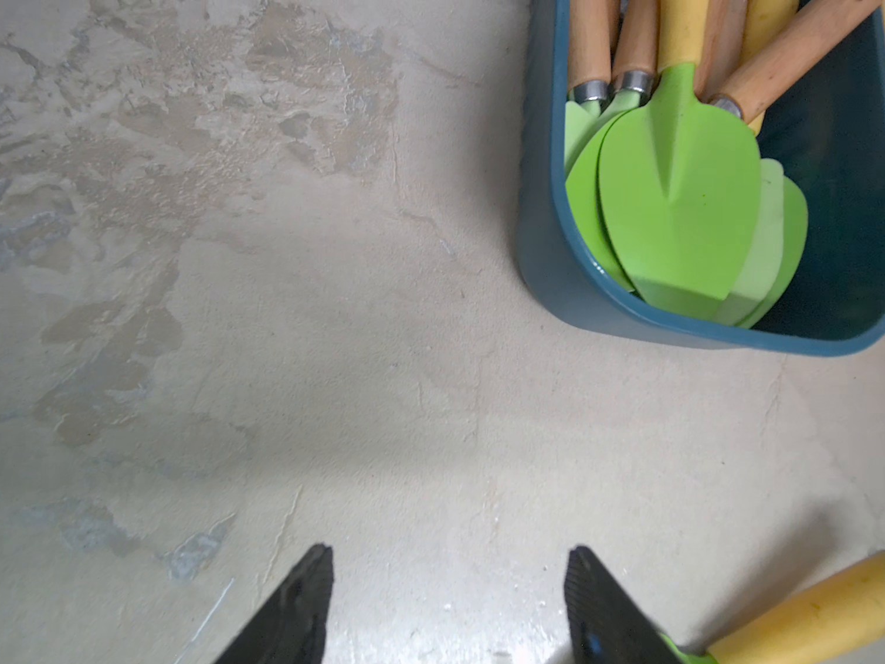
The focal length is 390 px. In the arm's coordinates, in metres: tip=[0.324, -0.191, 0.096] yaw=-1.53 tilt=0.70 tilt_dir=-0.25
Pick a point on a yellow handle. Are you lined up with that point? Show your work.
Yellow handle: at (824, 616)
Spot straight below the gripper: (415, 504)
Error right in the picture ≈ 0.182 m
Error up in the picture ≈ -0.048 m
Picture right, in the arm's axes = (cos(yaw), sin(yaw)) = (cos(-1.53), sin(-1.53)) = (0.041, -0.999)
Picture up, in the arm's axes = (-sin(yaw), cos(yaw)) = (0.999, 0.041)
Move = error right × picture right + error up × picture up = 0.182 × (0.041, -0.999) + (-0.048) × (0.999, 0.041) = (-0.040, -0.184) m
Goal = tip + move = (0.324, -0.191) + (-0.040, -0.184) = (0.284, -0.375) m
Length of the move = √((-0.040)² + (-0.184)²) = 0.188 m
Lined up (within 0.02 m)? 0.188 ≥ 0.02, so no
